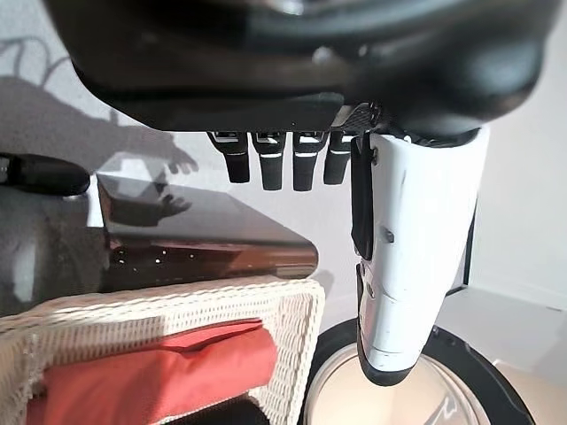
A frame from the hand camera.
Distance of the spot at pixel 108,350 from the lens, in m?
Relative to the camera, the spot at pixel 108,350 sits at a depth of 0.289m.
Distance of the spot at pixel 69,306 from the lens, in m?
Relative to the camera, the spot at pixel 69,306 sits at a depth of 0.246m.
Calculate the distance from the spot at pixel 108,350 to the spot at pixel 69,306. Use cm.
Going straight from the spot at pixel 108,350 to the spot at pixel 69,306 covers 7.3cm.
